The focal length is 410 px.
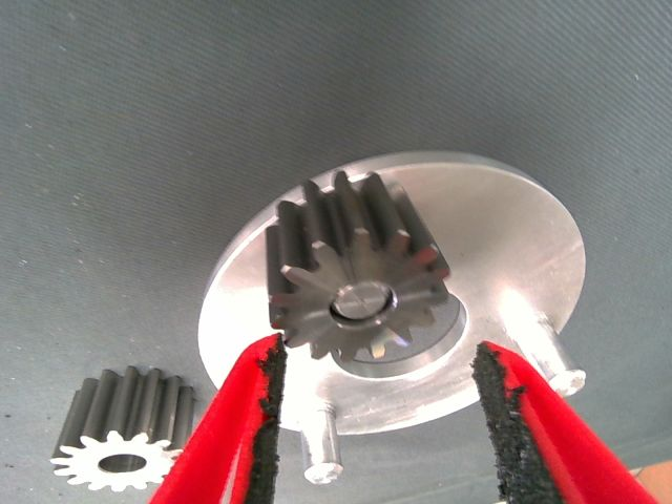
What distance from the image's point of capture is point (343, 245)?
0.295ft

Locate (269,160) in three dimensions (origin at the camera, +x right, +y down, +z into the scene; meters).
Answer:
(-0.019, -0.024, 0.103)

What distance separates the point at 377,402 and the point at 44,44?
0.515 ft

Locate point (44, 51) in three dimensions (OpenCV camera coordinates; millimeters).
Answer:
(-59, -41, 80)

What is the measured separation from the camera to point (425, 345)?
0.164 meters

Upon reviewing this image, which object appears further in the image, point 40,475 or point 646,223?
point 40,475

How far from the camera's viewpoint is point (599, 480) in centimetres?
6.0

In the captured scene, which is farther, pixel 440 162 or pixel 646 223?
pixel 646 223

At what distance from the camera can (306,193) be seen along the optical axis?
0.335 feet

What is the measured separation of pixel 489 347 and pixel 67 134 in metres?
0.106

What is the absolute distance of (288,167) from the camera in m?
0.106

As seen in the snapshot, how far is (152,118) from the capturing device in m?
0.092

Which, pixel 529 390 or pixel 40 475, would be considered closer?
pixel 529 390

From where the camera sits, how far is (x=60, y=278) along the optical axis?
0.115m

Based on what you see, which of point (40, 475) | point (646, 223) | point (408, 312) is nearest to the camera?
point (408, 312)

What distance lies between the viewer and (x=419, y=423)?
207mm

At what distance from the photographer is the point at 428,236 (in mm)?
92

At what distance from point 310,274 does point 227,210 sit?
1.44 inches

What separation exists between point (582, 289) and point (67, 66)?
0.178m

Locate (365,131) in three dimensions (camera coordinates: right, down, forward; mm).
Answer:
(6, -31, 103)

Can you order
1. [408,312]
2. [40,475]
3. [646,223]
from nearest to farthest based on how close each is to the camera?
[408,312], [646,223], [40,475]

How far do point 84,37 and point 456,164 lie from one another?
88 millimetres

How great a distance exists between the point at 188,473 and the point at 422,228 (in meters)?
0.066
